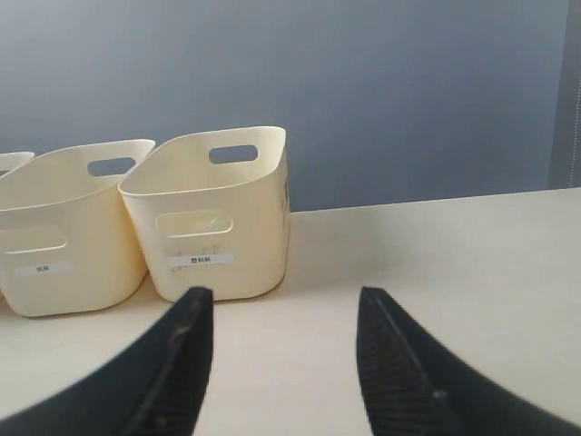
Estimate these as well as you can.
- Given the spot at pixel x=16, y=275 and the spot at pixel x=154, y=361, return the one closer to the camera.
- The spot at pixel x=154, y=361.
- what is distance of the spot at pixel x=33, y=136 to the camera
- 1.001 m.
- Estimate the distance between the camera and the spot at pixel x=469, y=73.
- 0.878 m.
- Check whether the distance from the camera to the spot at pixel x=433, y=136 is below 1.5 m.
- Yes.
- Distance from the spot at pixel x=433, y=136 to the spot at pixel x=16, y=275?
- 0.770 m.
